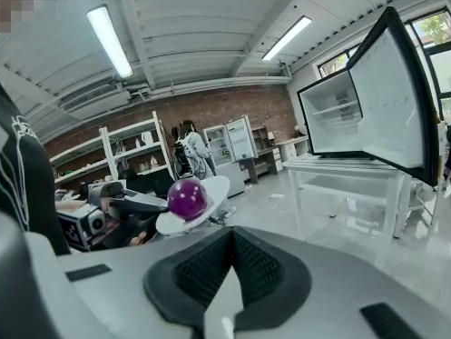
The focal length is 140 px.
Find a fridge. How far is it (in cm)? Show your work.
Pixel: (230, 142)
Endpoints: (224, 124), (244, 185)
Size in pixels = sqrt((244 - 224)^2 + (185 - 124)^2) = 64 px
Actual size ≈ 135.7 cm
Distance from the camera = focal length * actual size / size in pixels = 140 * 135.7 / 64 = 296.8 cm
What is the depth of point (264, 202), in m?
2.18
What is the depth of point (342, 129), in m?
0.83
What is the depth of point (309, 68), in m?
3.22
